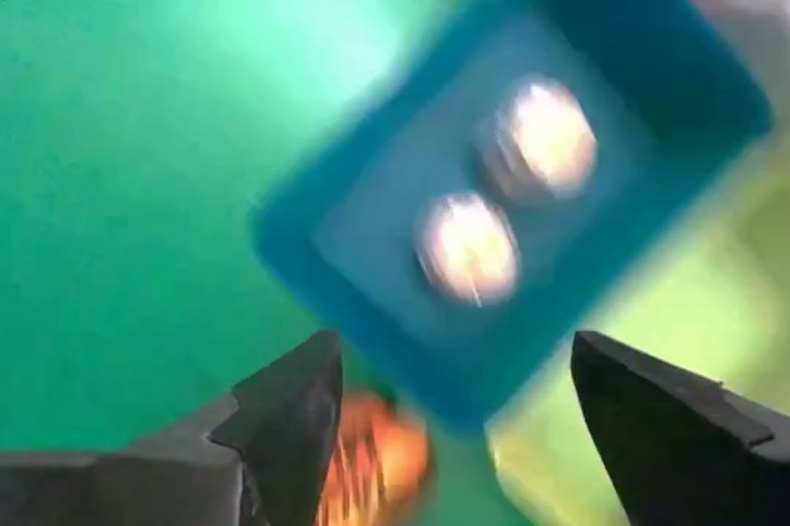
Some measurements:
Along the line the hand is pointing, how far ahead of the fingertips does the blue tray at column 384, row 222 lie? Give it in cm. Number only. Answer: 14.1
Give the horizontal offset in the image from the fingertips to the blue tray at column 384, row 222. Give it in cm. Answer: 2.7 to the left
